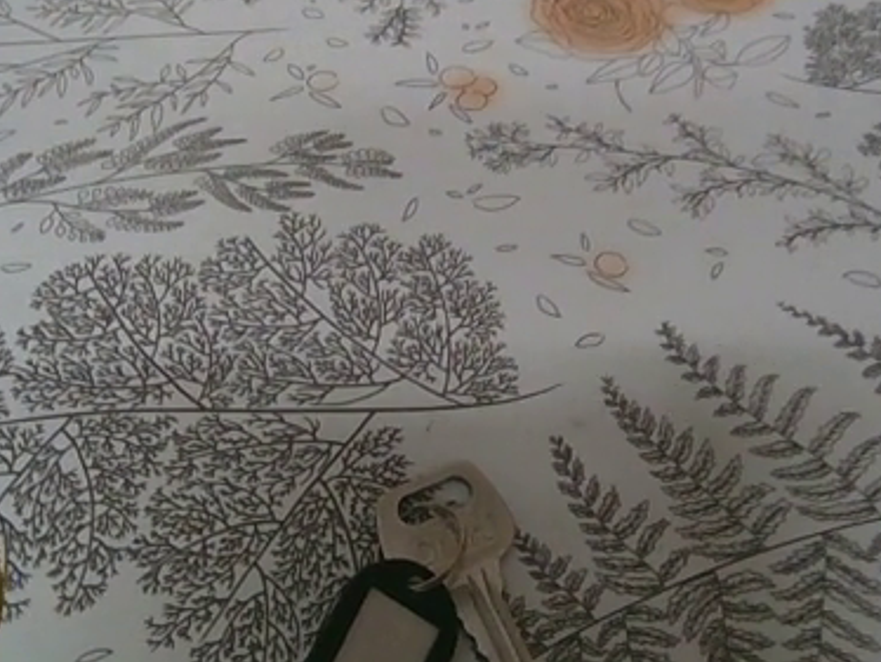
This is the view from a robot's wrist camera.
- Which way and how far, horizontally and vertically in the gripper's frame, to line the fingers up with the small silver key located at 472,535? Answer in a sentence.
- It's 0.2 in right and 2.3 in down in the gripper's frame.
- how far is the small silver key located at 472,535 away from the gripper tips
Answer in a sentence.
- It's 3.3 in.
